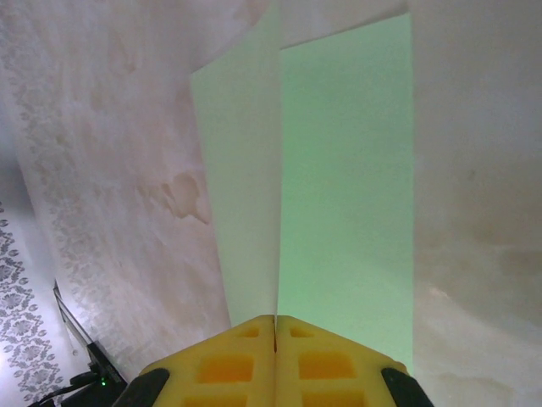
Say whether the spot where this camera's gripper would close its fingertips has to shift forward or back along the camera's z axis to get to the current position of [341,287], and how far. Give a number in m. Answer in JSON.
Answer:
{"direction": "forward", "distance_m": 0.027}

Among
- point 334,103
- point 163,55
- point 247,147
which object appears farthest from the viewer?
point 163,55

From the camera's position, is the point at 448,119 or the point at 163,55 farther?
the point at 163,55

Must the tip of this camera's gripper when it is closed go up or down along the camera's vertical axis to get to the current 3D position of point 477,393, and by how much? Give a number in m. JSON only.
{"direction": "down", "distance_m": 0.018}

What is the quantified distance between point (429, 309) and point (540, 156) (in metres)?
0.05

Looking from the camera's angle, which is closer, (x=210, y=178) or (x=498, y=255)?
(x=498, y=255)

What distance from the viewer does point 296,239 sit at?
5.10 inches

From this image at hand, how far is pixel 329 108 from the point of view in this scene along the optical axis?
103 millimetres

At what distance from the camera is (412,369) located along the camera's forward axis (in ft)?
0.36

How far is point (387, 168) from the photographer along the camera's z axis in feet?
0.31

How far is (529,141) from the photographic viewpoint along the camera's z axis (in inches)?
2.78

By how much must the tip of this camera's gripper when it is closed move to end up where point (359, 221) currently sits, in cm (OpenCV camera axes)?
(2.8, -3.1, 1.4)

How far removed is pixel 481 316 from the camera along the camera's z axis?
0.289 feet

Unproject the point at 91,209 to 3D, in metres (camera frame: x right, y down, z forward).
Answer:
(-0.173, 0.002, 0.318)

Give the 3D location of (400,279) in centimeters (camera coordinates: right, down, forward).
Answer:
(4.0, 2.2, 10.2)

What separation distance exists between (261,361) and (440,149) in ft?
0.22

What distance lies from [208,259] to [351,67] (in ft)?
0.41

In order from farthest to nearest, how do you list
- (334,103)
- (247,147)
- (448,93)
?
(247,147) → (334,103) → (448,93)

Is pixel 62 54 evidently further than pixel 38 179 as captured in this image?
No

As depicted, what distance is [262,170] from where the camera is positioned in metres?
0.13

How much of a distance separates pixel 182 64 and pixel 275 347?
0.13m

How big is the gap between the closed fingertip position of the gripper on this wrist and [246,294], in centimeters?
7.4

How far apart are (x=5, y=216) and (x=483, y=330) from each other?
0.74 m

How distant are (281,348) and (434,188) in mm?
56

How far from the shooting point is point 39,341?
26.02 inches

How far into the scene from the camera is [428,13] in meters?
0.08

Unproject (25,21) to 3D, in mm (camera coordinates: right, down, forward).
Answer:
(-222, -167, 298)
